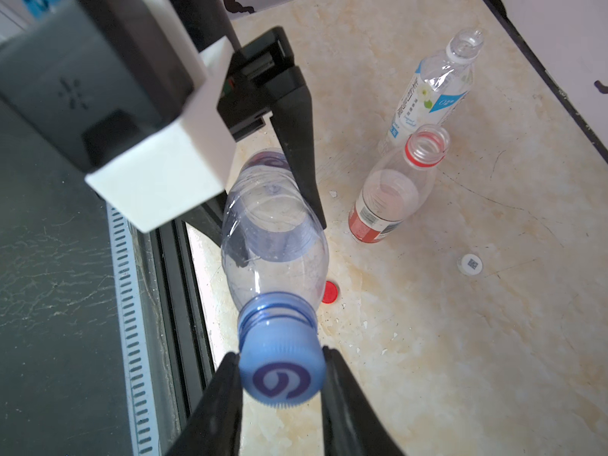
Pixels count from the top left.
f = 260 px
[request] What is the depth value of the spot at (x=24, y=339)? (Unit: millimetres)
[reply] About 370mm
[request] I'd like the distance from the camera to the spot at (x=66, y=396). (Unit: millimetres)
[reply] About 354mm
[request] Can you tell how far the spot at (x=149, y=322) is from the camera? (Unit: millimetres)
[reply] About 383mm
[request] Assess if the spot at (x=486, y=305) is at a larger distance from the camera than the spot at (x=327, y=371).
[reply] Yes
